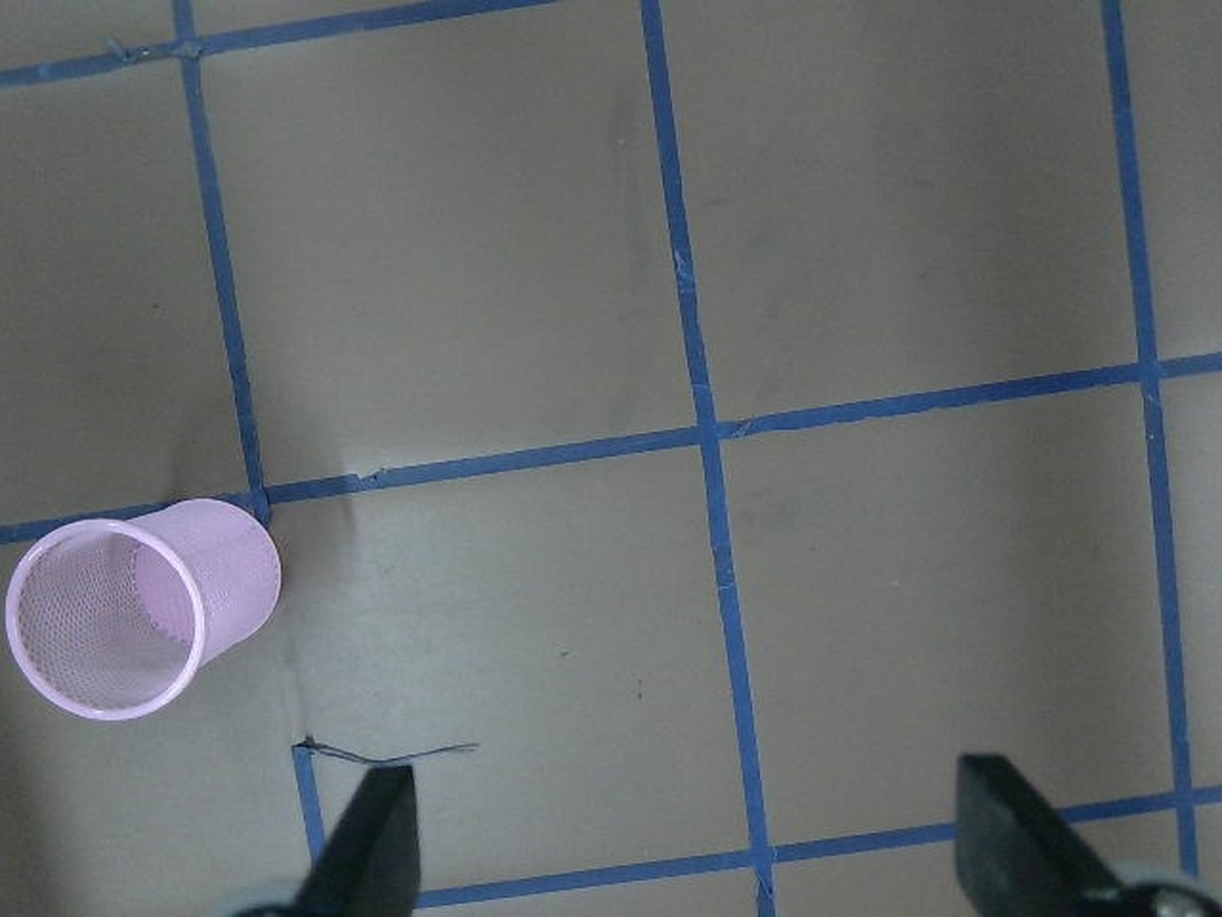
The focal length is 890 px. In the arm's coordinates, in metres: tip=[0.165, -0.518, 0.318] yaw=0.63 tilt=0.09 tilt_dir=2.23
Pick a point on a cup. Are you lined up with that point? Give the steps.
Cup: at (140, 604)
Spot straight below the gripper: (645, 559)
Offset right in the picture ≈ -0.260 m
Offset up in the picture ≈ -0.015 m
Picture right, in the arm's axes = (cos(yaw), sin(yaw)) = (cos(0.63), sin(0.63)) = (0.808, 0.589)
Picture up, in the arm's axes = (-sin(yaw), cos(yaw)) = (-0.589, 0.808)
Move = offset right × picture right + offset up × picture up = -0.260 × (0.808, 0.589) + (-0.015) × (-0.589, 0.808) = (-0.201, -0.165) m
Goal = tip + move = (0.165, -0.518) + (-0.201, -0.165) = (-0.036, -0.683) m
Distance to move = √((-0.201)² + (-0.165)²) = 0.260 m
Lined up (within 0.02 m)? 0.260 ≥ 0.02, so no
